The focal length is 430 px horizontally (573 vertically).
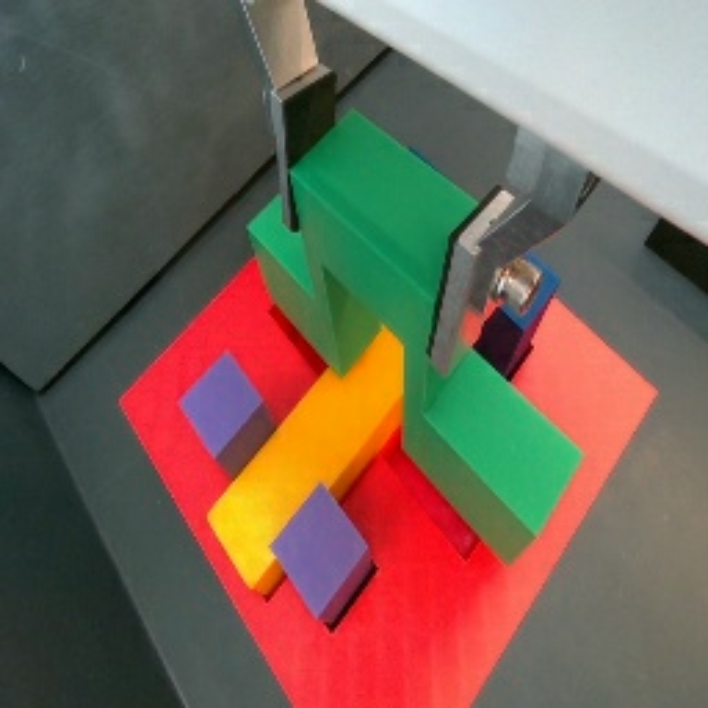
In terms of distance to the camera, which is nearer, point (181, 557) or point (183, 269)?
point (181, 557)

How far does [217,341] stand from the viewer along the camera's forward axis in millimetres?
280

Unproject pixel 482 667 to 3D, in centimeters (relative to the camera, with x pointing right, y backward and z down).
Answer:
(6.6, -20.7, 11.3)

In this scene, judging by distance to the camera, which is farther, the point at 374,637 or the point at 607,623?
the point at 607,623

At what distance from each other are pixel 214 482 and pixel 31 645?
103 millimetres

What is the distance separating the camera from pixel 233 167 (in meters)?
0.378

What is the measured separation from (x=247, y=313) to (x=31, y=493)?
0.536ft

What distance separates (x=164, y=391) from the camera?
271 millimetres

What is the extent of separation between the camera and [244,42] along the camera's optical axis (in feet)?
1.201

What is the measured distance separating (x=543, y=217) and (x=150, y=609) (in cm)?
29.1

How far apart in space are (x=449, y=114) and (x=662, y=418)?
0.848 feet

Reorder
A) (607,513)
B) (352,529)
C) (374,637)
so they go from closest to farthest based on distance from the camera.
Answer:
(352,529) → (374,637) → (607,513)

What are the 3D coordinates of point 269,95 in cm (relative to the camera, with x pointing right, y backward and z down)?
(-2.5, -14.2, -6.5)

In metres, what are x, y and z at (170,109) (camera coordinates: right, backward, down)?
(-0.142, -0.348, -0.151)

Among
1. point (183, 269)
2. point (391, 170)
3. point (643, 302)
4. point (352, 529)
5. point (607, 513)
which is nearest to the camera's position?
point (391, 170)

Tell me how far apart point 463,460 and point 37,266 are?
327 millimetres

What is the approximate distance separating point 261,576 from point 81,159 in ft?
0.906

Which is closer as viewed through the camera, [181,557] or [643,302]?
[181,557]

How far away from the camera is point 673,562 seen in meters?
0.264

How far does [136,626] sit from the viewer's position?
273 millimetres

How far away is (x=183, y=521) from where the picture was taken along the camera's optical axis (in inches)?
11.69

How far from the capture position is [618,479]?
11.11 inches

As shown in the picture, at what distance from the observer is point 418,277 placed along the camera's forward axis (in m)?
0.128
